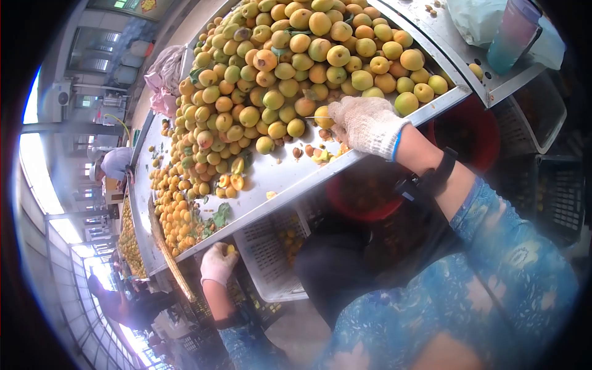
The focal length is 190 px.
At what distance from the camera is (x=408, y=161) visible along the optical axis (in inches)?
8.91

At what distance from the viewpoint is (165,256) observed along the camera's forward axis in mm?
704

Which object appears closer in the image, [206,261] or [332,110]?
[332,110]

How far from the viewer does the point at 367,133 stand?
24.7 cm

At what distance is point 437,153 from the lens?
214mm

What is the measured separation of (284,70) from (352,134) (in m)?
0.213

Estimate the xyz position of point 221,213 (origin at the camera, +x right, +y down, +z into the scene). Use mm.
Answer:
(-278, 100, 555)

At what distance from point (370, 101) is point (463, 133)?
520 mm

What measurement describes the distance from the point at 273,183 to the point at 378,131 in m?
0.311

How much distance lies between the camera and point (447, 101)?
25.3cm

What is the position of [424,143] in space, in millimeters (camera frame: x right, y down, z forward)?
(152, -51, 216)

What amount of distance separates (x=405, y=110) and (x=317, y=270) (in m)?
0.350

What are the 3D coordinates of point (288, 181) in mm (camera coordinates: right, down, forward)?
(-50, -2, 461)

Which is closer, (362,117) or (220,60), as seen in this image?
(362,117)

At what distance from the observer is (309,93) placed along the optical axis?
38.4cm

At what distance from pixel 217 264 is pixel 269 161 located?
0.282 m

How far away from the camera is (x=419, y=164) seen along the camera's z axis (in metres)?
0.219

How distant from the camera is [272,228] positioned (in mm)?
914

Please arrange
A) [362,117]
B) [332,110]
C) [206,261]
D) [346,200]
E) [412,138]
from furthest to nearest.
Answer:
1. [346,200]
2. [206,261]
3. [332,110]
4. [362,117]
5. [412,138]

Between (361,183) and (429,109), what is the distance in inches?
14.75

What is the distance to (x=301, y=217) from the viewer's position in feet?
1.910

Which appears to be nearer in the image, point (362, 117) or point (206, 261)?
point (362, 117)

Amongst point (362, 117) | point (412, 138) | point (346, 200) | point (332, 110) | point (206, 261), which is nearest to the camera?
point (412, 138)
